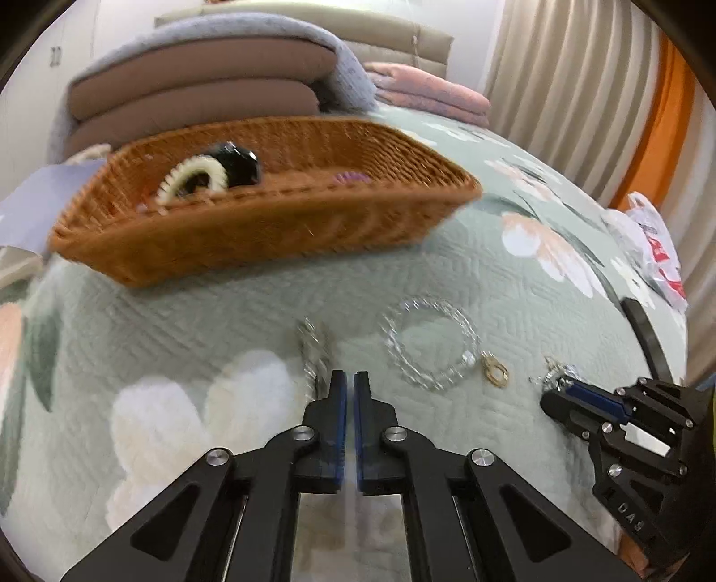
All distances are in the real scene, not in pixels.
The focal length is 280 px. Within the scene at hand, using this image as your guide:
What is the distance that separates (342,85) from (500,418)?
2.431 ft

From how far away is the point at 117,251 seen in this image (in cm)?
9.8

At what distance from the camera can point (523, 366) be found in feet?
0.487

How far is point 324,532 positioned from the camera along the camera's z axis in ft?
0.270

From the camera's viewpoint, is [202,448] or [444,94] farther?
[444,94]

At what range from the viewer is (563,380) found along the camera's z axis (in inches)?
5.16

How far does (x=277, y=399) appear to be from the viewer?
0.387 feet

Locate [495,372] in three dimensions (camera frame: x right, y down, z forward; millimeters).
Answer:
(83, 39, 143)

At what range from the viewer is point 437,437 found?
116 millimetres

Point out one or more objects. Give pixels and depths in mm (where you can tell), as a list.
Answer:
- silver clip [310,344]: 139 mm
- crystal bracelet [429,344]
- wicker basket [268,241]: 151 mm

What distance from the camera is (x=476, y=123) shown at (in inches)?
44.32

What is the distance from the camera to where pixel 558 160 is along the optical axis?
1.206 metres

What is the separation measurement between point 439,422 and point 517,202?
38.2 centimetres

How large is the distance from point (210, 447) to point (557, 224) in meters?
0.500

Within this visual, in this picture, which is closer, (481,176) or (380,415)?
(380,415)

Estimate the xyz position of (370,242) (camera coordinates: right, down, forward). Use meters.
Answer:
(0.012, -0.044, 0.188)

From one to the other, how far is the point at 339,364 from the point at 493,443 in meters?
0.090

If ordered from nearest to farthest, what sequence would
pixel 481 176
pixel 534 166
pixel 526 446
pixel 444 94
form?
pixel 526 446 → pixel 481 176 → pixel 534 166 → pixel 444 94
